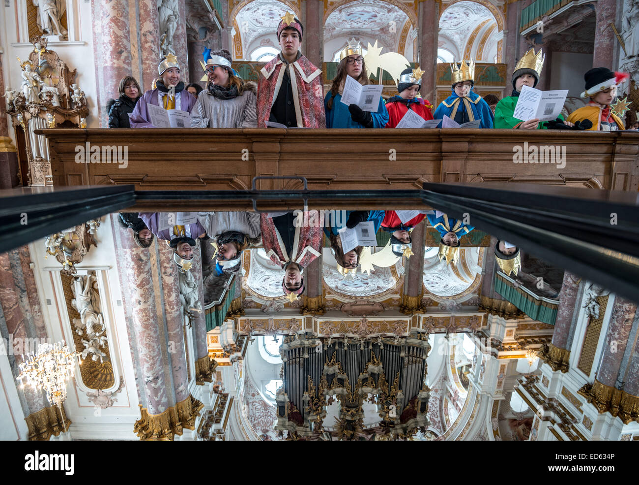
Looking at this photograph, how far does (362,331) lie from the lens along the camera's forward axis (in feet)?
3.93

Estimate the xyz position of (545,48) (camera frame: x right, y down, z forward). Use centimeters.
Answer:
(695, -596, 1054)

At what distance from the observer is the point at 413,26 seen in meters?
10.1

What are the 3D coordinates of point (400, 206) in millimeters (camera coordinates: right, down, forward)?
(441, -195, 1870)

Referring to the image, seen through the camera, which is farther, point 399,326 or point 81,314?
point 399,326

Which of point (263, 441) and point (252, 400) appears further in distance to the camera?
point (252, 400)

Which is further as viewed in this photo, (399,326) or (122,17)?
(122,17)

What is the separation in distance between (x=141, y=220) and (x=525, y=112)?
3.61 m

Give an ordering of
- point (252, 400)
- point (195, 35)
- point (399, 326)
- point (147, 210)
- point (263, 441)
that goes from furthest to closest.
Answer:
point (195, 35)
point (147, 210)
point (399, 326)
point (252, 400)
point (263, 441)

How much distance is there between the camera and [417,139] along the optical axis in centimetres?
327

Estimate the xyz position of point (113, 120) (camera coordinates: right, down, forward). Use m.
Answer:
(-2.24, -1.32, 3.72)

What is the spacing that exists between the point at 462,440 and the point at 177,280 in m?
0.91

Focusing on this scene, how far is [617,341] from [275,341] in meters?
0.96

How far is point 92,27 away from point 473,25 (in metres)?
13.7

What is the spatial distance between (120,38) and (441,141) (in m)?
3.80

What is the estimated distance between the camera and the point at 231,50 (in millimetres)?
10172

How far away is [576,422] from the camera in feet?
2.52

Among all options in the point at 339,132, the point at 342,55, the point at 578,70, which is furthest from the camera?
the point at 578,70

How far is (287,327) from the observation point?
118 centimetres

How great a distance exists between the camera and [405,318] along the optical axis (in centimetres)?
159

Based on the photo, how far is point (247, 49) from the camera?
47.0 ft

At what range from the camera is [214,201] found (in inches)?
79.3

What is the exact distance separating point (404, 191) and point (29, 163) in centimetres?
511
